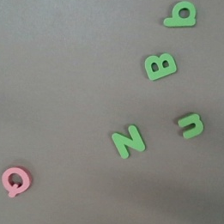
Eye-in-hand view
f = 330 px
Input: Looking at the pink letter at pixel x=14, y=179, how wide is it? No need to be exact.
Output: It's about 4 cm across.
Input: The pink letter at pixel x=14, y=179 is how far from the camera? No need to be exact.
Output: It's about 40 cm away.
